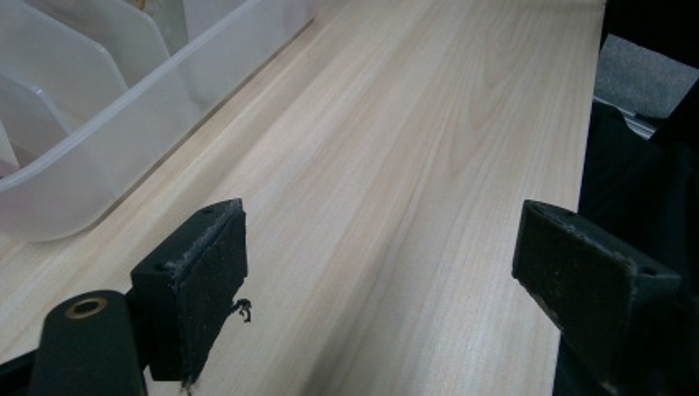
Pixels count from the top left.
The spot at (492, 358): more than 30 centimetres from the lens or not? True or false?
false
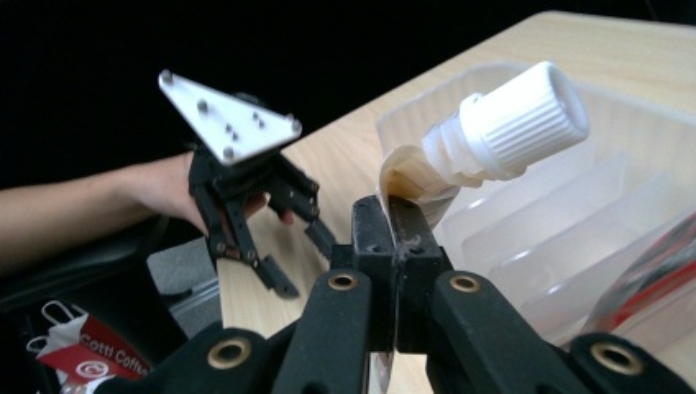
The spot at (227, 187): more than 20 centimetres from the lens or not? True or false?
true
